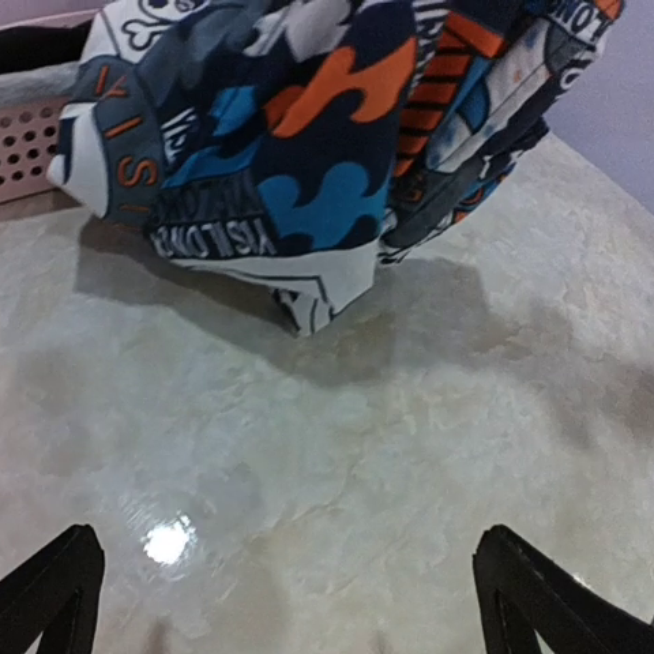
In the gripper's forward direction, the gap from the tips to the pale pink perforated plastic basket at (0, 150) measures 22.6 centimeters.
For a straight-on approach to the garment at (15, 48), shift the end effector 17.1 centimeters left and 14.8 centimeters up.
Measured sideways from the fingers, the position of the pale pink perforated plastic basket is 19.9 centimeters left.
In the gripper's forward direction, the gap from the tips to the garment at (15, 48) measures 21.0 centimeters.
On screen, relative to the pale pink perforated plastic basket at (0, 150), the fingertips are lower.
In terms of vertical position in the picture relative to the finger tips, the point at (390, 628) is further down.
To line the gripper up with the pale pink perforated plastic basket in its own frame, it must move 8.2 centimeters up.
